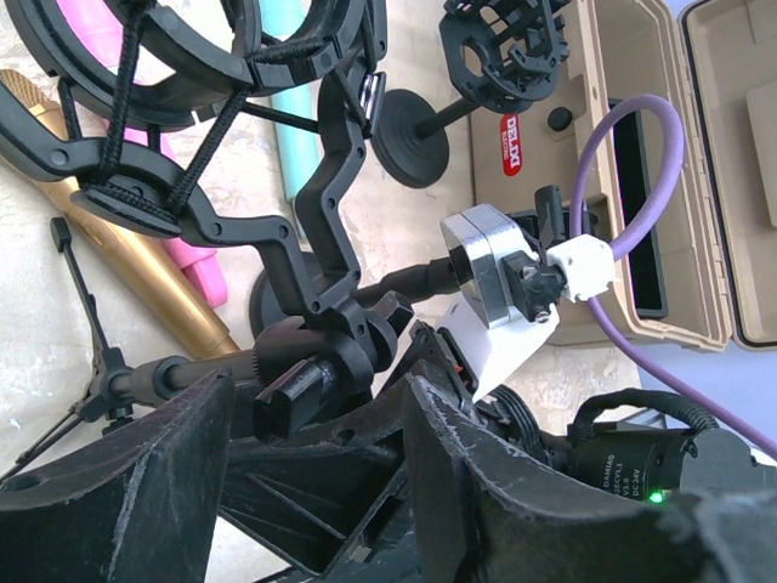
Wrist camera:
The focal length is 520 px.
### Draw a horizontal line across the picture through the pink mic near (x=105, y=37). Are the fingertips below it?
Yes

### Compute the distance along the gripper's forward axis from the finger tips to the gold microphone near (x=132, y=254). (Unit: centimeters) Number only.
16.6

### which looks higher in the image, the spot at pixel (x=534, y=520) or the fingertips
The fingertips

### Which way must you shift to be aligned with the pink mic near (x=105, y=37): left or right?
left

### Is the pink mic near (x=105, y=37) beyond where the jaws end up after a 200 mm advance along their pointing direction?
Yes

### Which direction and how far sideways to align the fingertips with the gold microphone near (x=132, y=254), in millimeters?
left: 131

